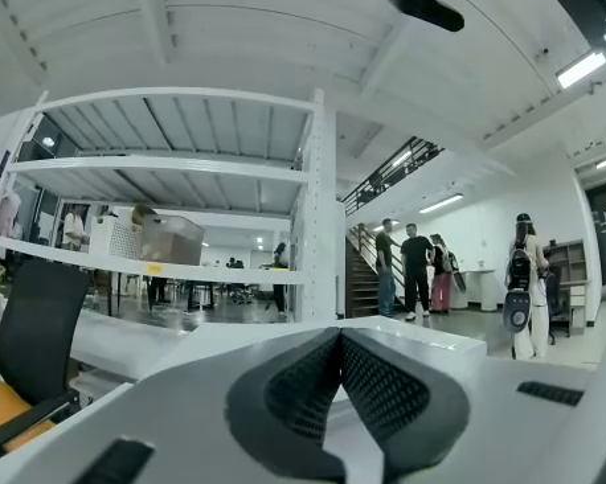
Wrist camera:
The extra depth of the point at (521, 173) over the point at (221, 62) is 0.63 m.
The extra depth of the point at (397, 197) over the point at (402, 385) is 3.91 m.
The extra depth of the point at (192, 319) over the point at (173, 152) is 1.29 m.
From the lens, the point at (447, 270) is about 2.92 m away.
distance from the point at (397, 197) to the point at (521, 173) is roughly 2.49 m
